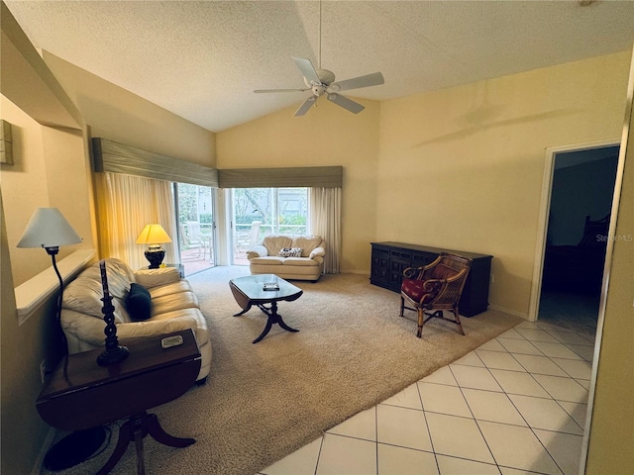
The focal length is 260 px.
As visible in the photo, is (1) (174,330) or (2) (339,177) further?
(2) (339,177)

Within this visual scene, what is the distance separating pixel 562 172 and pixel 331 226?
435cm

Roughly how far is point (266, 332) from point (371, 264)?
2556mm

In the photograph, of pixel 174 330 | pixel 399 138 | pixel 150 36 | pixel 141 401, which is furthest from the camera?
pixel 399 138

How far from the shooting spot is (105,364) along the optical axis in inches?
53.3

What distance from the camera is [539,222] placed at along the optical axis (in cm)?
313

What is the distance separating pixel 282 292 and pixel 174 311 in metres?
1.05

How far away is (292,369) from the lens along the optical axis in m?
2.24

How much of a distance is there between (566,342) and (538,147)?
86.6 inches

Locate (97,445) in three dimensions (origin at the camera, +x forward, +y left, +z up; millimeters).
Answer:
(1518, 1275, -1211)

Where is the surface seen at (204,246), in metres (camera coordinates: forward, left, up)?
(5.88, 2.53, -0.21)

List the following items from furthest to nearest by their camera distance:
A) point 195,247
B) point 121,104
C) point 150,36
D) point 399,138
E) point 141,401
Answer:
point 195,247
point 399,138
point 121,104
point 150,36
point 141,401

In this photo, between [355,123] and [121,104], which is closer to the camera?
[121,104]

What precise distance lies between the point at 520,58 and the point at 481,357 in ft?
10.7

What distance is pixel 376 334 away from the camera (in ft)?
9.37

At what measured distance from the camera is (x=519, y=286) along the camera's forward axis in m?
3.33

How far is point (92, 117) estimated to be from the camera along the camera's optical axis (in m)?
3.15

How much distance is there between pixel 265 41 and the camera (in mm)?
3068

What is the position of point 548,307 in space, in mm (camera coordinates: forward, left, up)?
(3637, -3220, -972)

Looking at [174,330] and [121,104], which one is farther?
[121,104]

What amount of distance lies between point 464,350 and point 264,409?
195 centimetres

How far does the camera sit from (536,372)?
2.22m

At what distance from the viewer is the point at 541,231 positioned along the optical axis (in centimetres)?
312
